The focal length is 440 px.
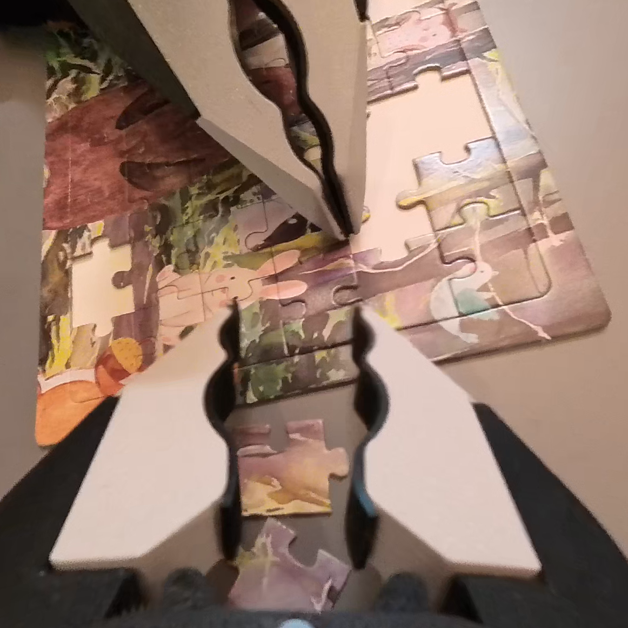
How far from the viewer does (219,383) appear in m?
0.099

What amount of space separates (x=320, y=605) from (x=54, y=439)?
0.121 m

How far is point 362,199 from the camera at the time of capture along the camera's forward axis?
162 millimetres

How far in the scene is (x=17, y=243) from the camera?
0.688ft

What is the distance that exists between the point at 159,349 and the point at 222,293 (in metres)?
0.034

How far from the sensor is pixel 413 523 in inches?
2.60

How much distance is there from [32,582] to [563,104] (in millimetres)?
213

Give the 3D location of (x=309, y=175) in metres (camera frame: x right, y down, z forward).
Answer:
(-0.002, -0.046, 0.151)

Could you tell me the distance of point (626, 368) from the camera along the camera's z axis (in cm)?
13.9

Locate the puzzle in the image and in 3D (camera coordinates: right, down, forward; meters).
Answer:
[520,278], at (0.070, -0.011, 0.155)

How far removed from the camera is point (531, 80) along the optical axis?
18.3 centimetres

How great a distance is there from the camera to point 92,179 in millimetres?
213

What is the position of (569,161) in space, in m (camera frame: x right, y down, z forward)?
(0.092, -0.054, 0.167)

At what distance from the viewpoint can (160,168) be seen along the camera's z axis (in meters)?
0.206
